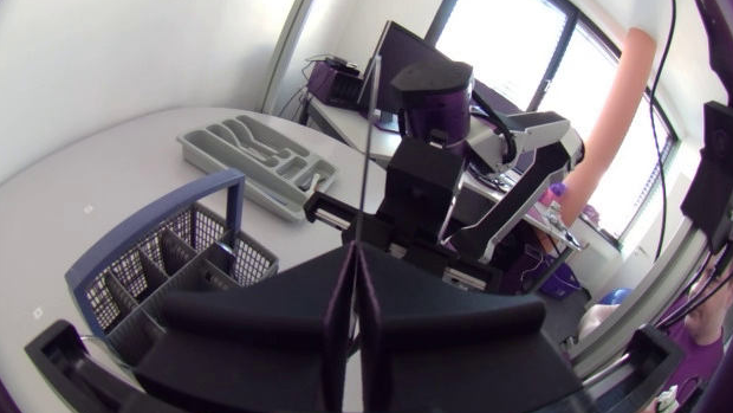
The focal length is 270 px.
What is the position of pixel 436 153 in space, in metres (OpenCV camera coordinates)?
(0.043, -0.032, 0.158)

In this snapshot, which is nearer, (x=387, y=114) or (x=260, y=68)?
(x=260, y=68)

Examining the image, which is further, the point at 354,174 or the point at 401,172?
the point at 354,174

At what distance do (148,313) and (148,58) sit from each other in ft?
2.38

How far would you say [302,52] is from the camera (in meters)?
1.41

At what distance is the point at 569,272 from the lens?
7.544ft

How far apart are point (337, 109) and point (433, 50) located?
24.54 inches

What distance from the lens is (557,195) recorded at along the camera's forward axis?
71.89 inches

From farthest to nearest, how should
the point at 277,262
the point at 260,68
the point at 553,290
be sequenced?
the point at 553,290, the point at 260,68, the point at 277,262

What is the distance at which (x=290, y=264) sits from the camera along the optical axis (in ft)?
1.50

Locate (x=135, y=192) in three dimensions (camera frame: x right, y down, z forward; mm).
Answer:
(-454, -18, 383)

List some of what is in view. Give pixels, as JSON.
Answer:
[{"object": "organizer", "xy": [254, 154]}]

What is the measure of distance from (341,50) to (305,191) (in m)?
1.86

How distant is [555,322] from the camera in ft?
6.10

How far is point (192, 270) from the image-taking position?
0.25 m

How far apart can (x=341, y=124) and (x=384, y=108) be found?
0.942ft

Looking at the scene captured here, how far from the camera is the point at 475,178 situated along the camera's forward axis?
4.791 feet

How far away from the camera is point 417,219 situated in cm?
18.3
